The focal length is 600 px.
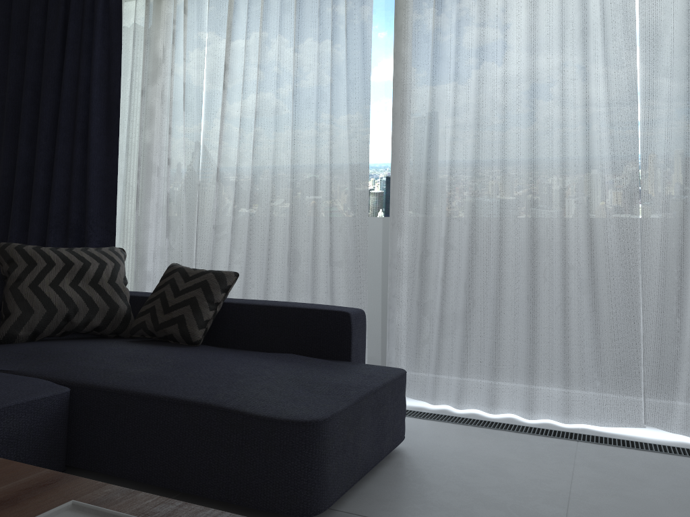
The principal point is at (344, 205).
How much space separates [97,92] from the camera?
3915 mm

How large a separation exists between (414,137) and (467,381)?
4.03ft

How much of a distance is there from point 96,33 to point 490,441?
11.2 feet

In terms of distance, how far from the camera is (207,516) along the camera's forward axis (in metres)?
0.89

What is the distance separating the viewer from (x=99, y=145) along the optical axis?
389cm

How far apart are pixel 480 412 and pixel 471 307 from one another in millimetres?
501

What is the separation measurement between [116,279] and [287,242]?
0.95 metres

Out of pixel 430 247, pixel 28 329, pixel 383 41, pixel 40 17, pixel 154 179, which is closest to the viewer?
pixel 28 329

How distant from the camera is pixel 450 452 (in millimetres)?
2254

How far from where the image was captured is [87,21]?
4.01 m

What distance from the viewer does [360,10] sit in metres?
3.29

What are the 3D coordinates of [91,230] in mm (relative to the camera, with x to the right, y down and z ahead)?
(-1630, 162, 3824)

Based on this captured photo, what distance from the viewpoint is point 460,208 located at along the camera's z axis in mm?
2959

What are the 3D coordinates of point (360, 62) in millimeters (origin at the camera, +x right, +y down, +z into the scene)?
(87, -786, 3263)

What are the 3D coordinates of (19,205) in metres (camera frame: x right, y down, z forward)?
(-2.24, 0.00, 4.08)

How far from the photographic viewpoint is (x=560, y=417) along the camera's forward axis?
266 cm

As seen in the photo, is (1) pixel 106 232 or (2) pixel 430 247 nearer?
(2) pixel 430 247

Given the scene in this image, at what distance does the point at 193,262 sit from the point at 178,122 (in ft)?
2.90

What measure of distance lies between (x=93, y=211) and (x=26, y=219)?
2.13 ft

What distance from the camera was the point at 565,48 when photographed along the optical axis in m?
2.78

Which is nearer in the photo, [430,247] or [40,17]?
[430,247]

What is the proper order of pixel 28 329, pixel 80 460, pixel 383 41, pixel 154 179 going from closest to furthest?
1. pixel 80 460
2. pixel 28 329
3. pixel 383 41
4. pixel 154 179

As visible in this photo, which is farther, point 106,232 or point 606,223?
point 106,232
